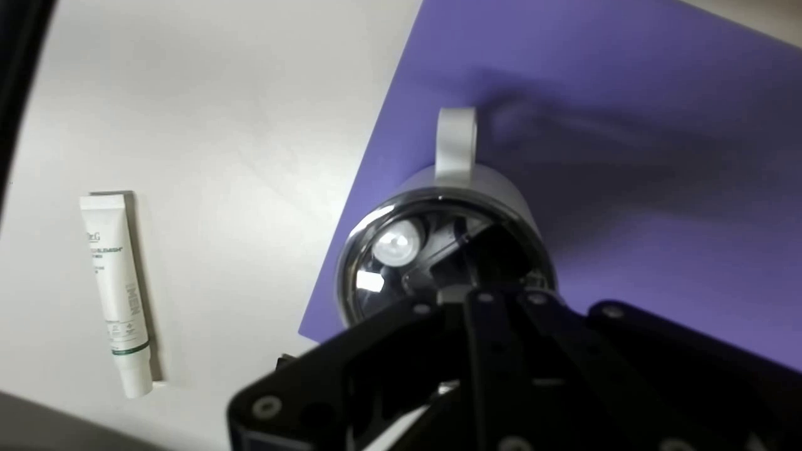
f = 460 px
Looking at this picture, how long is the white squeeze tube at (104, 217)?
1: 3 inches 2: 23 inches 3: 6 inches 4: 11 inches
3
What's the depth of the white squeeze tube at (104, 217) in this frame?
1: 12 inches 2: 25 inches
1
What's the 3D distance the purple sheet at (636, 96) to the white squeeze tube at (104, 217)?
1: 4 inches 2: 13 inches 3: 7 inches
2
